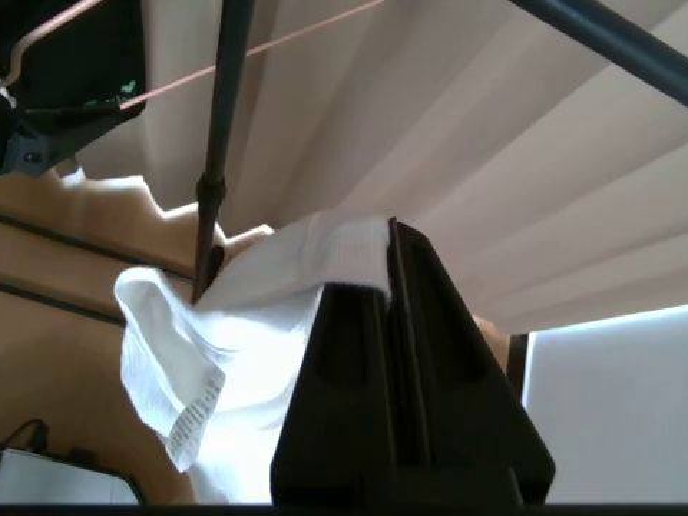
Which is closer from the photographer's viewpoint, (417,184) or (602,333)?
(417,184)

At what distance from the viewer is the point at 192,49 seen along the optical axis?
0.765 meters

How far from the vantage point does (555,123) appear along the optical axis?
2.186ft

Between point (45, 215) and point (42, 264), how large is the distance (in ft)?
0.438

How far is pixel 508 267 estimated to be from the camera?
1.134 metres

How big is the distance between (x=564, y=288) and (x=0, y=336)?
4.552ft

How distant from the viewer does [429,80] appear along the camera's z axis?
66.6 centimetres

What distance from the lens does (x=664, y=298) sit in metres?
1.038

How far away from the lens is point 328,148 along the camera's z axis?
0.928m

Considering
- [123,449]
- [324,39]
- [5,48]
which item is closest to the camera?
[5,48]

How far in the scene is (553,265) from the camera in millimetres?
1060

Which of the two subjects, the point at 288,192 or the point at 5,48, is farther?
the point at 288,192

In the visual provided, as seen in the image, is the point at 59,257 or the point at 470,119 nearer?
the point at 470,119

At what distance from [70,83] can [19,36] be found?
0.103 metres

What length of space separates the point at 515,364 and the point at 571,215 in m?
0.775

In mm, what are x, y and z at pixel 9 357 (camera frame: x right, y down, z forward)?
(-806, 241, 1116)

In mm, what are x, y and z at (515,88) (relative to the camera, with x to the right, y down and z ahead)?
(238, -235, 640)

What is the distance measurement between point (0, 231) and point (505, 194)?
1.224m

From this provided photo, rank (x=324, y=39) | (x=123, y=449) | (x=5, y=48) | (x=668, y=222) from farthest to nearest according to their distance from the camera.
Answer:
(x=123, y=449)
(x=668, y=222)
(x=324, y=39)
(x=5, y=48)

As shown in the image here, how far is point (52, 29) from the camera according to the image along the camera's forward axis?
506 mm

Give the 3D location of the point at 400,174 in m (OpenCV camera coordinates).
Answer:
(0.112, -0.163, 0.903)

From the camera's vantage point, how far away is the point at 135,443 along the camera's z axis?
3.760 ft

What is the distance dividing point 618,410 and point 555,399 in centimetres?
21.1
